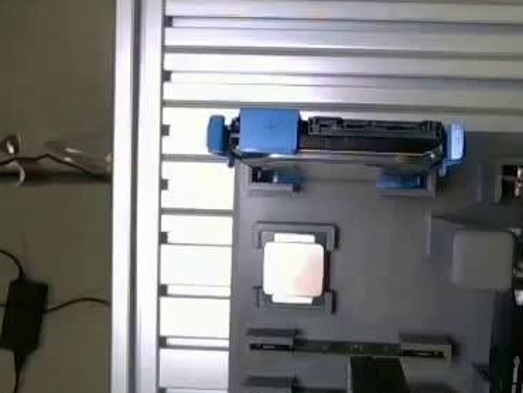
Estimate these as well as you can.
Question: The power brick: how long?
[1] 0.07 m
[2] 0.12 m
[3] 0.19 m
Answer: 3

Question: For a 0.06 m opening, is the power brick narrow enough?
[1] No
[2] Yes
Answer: 1

